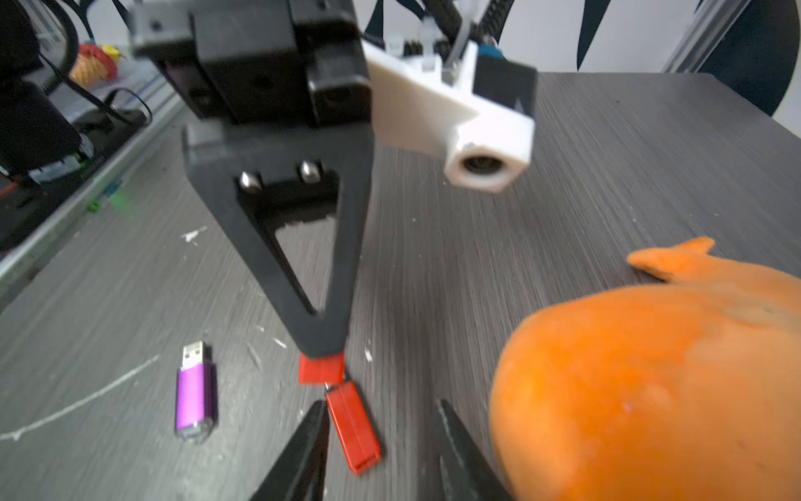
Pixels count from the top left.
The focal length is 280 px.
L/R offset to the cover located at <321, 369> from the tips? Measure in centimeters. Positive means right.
-2.5
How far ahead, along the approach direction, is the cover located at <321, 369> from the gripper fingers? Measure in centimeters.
1.4
